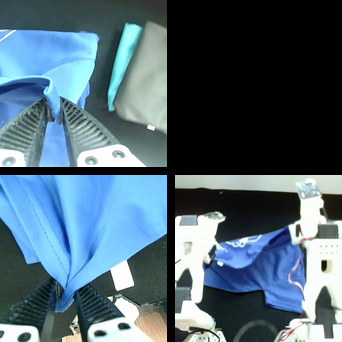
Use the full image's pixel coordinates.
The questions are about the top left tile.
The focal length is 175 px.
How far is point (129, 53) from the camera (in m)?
0.283
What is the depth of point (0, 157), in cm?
7.4
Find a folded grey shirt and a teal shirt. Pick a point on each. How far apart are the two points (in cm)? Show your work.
Folded grey shirt: pixel (156, 90), depth ≈ 24.3 cm
Teal shirt: pixel (123, 59), depth ≈ 28.5 cm
Difference in the image plane ≈ 5.5 cm
Depth difference = 28.5 - 24.3 = 4.2 cm
Total distance = √(difference in the image plane² + depth difference²) = √(5.5² + 4.2²) = 6.9 cm
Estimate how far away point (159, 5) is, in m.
0.328
